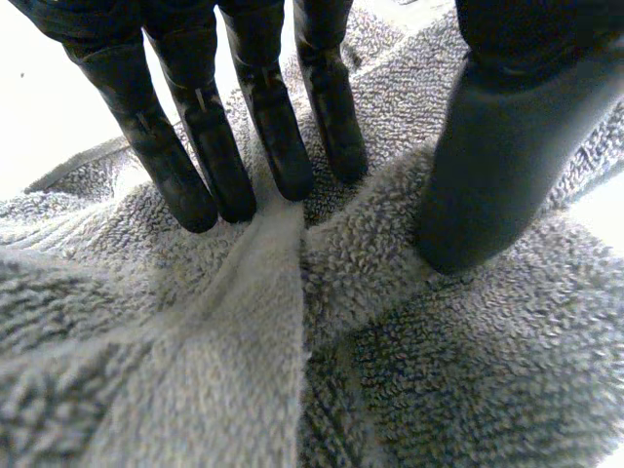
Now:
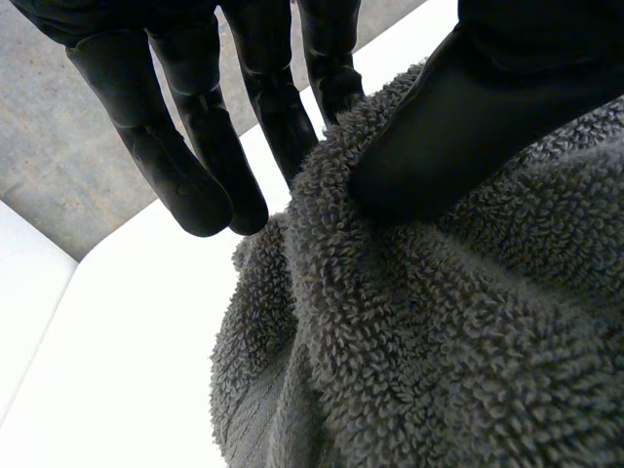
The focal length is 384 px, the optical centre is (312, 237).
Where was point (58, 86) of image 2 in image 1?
out of view
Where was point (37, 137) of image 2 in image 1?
out of view
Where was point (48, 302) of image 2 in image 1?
out of view
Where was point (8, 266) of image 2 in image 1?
out of view
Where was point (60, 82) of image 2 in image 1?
out of view
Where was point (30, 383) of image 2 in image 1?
out of view
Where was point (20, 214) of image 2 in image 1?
out of view
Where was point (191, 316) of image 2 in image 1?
out of view
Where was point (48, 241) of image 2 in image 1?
out of view
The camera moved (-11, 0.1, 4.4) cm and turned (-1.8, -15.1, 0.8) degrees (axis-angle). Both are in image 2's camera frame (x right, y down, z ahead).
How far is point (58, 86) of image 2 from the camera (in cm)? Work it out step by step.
Same point in image 1: out of view, so can't triangulate
Depth ~ 52.8 cm
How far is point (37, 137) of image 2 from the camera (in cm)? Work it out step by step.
Same point in image 1: out of view, so can't triangulate
Depth ~ 54.5 cm
